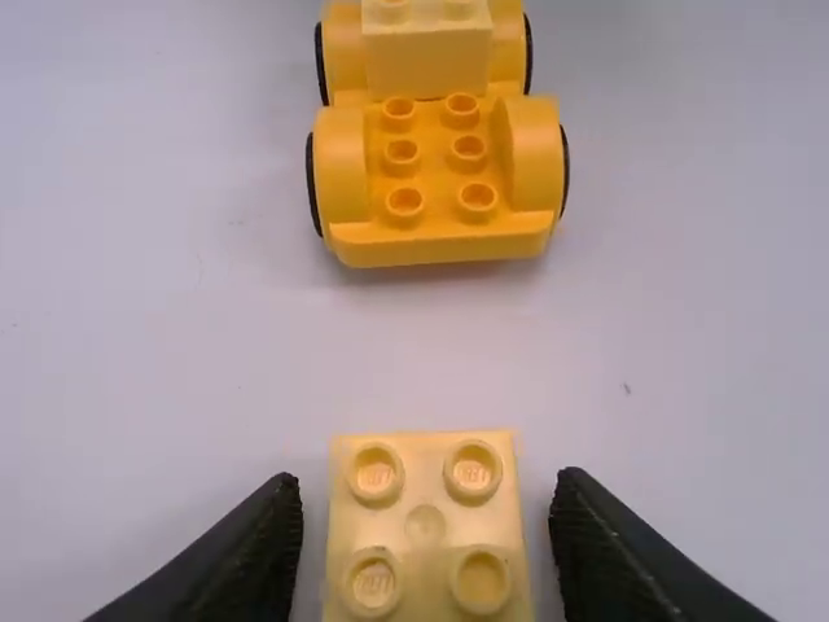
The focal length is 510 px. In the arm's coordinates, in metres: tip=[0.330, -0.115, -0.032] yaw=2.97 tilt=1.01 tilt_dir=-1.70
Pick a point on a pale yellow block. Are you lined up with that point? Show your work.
Pale yellow block: pixel (426, 525)
Going straight down, the gripper lands at: (428, 499)
Offset right in the image ~ 0.000 m
Offset up in the image ~ -0.007 m
Image right, in the arm's axes = (cos(yaw), sin(yaw)) = (cos(2.97), sin(2.97)) = (-0.985, 0.171)
Image up, in the arm's axes = (-sin(yaw), cos(yaw)) = (-0.171, -0.985)
Move = offset right * image right + offset up * image up = 0.000 * (-0.985, 0.171) + (-0.007) * (-0.171, -0.985) = (0.001, 0.007) m
Target = tip + move = (0.330, -0.115) + (0.001, 0.007) = (0.331, -0.108) m
Length of the move = sqrt(0.001**2 + 0.007**2) = 0.007 m
Lined up (within 0.02 m)? 0.007 < 0.02, so yes
